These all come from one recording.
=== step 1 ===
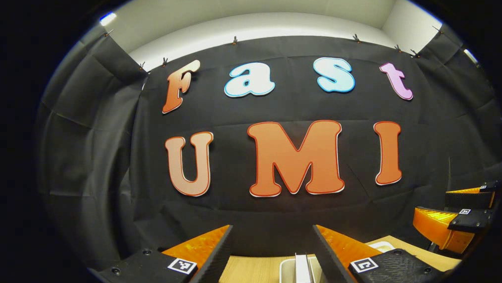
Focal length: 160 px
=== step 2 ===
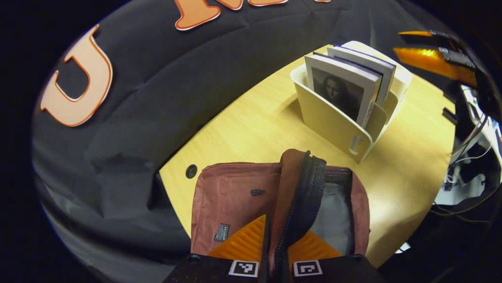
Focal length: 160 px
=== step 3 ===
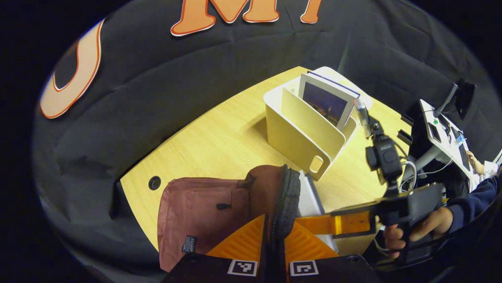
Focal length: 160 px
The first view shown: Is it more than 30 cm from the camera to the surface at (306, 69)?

yes

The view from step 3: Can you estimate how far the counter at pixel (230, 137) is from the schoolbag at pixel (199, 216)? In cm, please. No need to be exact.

Close to 31 cm.

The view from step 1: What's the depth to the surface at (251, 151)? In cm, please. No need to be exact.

It's about 51 cm away.

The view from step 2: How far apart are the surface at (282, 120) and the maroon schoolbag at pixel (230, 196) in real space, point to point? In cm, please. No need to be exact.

Roughly 30 cm in a straight line.

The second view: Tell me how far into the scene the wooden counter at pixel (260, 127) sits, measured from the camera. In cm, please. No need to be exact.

50 cm from the camera.

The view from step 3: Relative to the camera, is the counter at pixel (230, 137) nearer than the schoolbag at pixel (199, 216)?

no

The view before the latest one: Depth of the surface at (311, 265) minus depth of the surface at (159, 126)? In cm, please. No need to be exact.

Approximately -38 cm.

